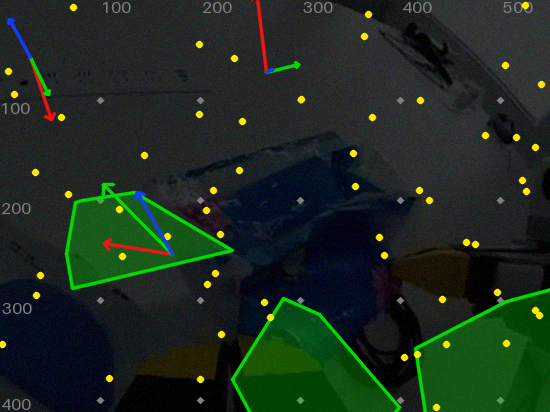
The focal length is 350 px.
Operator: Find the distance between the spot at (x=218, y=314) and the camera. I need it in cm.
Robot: Estimated at 12.0 centimetres.
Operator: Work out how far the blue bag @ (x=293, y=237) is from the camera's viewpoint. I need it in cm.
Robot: Looks like 15.0 centimetres.
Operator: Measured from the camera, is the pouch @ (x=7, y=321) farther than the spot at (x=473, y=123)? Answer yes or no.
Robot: no
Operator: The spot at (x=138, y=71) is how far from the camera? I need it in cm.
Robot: The depth is 37.2 centimetres.
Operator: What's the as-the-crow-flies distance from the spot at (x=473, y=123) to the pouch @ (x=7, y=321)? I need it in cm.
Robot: Roughly 136.5 centimetres.
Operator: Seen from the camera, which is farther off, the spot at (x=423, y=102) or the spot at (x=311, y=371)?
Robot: Probably the spot at (x=423, y=102).
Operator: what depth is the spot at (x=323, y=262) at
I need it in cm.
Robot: Depth: 16.1 centimetres.
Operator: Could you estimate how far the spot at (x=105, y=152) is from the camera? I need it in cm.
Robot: It's about 28.4 centimetres away.
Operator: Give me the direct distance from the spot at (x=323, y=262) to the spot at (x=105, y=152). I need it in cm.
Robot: ~22.7 centimetres
